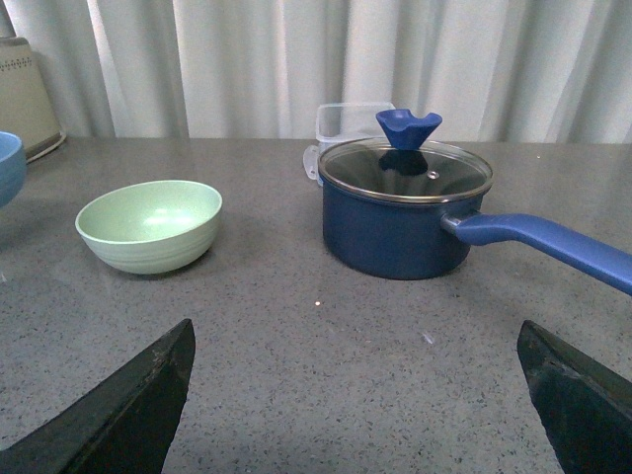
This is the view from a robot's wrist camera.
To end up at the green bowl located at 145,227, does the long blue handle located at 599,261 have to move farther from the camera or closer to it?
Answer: farther
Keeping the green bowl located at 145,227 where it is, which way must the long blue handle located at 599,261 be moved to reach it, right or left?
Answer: left
